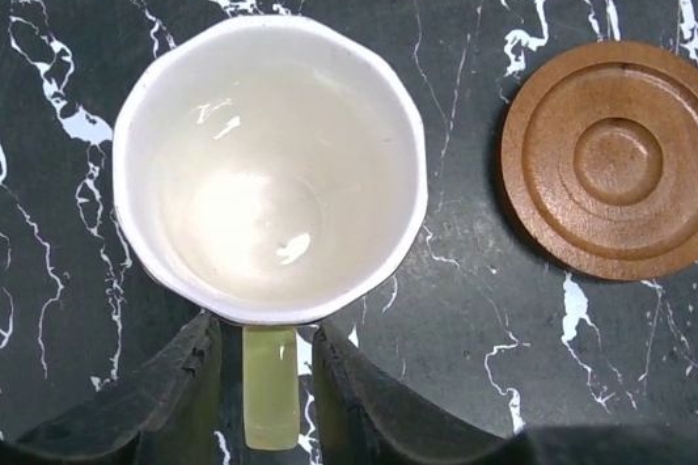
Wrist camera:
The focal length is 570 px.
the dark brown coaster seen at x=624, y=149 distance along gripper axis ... 0.122 m
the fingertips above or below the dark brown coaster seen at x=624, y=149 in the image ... below
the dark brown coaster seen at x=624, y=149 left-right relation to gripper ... right
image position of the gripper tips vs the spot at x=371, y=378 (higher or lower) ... higher
